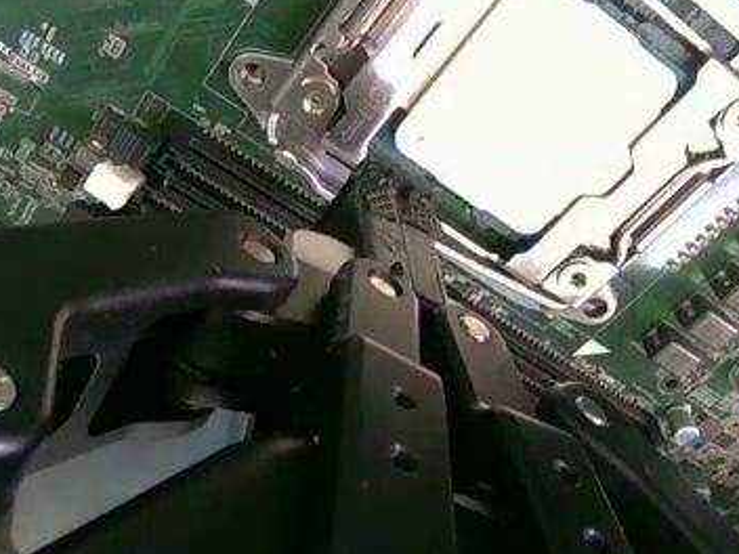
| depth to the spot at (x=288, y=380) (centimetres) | 11.3 |
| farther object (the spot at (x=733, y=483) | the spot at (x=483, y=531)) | spot at (x=733, y=483) |
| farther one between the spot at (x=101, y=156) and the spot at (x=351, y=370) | spot at (x=101, y=156) |
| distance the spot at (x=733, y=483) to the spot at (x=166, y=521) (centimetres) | 19.7 |
